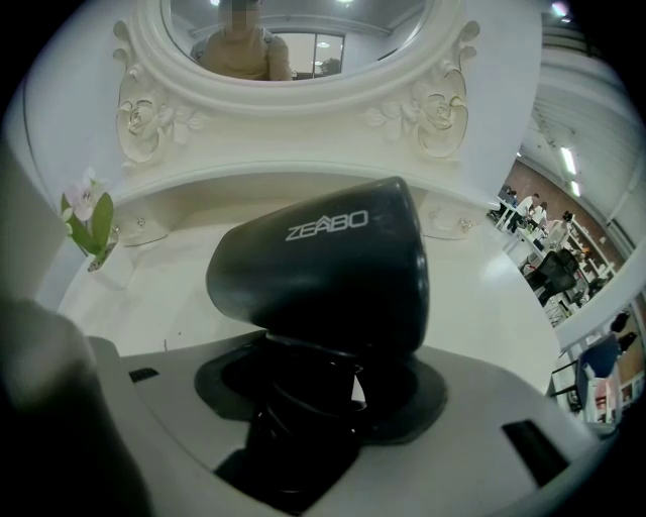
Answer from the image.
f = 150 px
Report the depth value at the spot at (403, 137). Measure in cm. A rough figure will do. The camera is 21 cm from the spot at (403, 137).
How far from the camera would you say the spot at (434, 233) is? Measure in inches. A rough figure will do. 10 in or so.
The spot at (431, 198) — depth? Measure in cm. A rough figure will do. Around 21 cm.
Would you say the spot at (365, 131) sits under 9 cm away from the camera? No
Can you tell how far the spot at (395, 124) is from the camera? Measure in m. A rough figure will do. Depth: 0.20 m.
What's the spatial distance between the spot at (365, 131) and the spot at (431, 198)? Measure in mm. About 154 mm.
